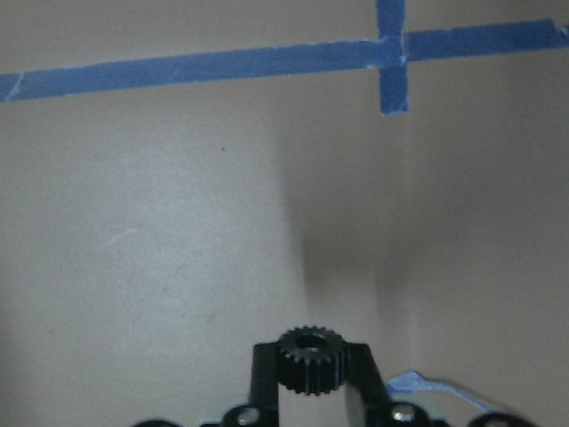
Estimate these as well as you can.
- Quick one: depth of pixel 265,420?
- It's about 11.4 cm away.
- how far away is pixel 146,308 from the camera in this shot
- Estimated at 19.8 cm.
- I'd like to know the distance between pixel 156,359 and pixel 110,88.
- Roughly 10.9 cm.
- From this vantage point, how far off is pixel 49,398?
- Roughly 21.0 cm.
- From the camera, how far is pixel 156,359?
- Pixel 156,359 sits about 20.2 cm away.
- What is the distance between pixel 265,420 and pixel 375,133, measured point to point?
- I'd say 10.6 cm.
- What distance is pixel 546,123 from the camera at?
- Around 17.3 cm.
